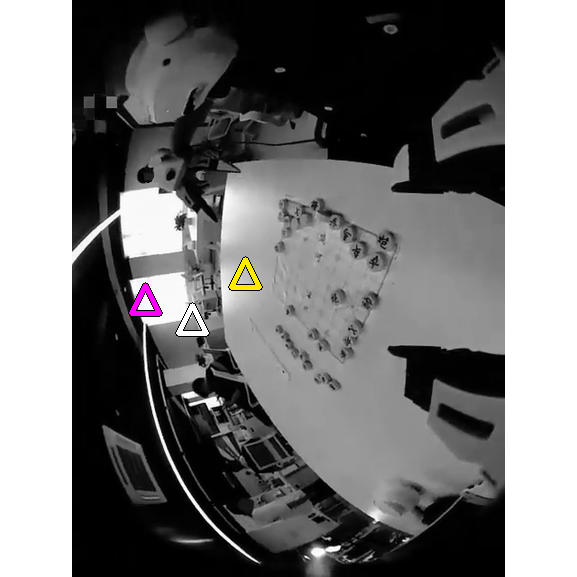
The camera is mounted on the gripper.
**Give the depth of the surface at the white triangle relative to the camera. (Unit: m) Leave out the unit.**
4.59

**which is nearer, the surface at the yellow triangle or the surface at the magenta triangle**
surface at the yellow triangle

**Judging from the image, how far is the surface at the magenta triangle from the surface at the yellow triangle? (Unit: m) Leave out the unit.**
4.91

